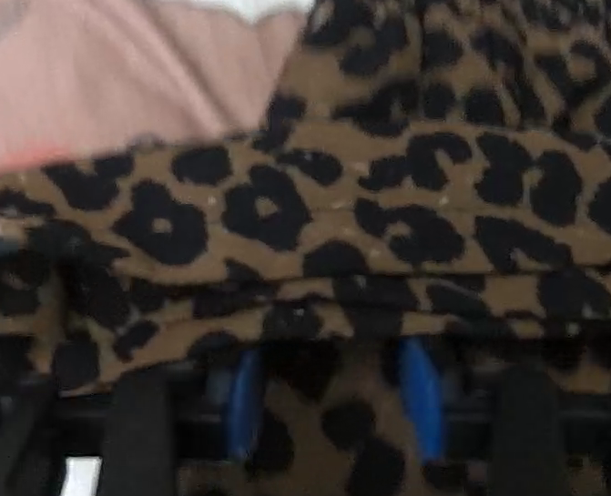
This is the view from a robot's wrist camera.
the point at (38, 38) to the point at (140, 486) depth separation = 13.9 cm.
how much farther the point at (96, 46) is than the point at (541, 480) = 14.3 cm.
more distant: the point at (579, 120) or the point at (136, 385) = The point at (579, 120).
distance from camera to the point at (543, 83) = 19.2 cm.
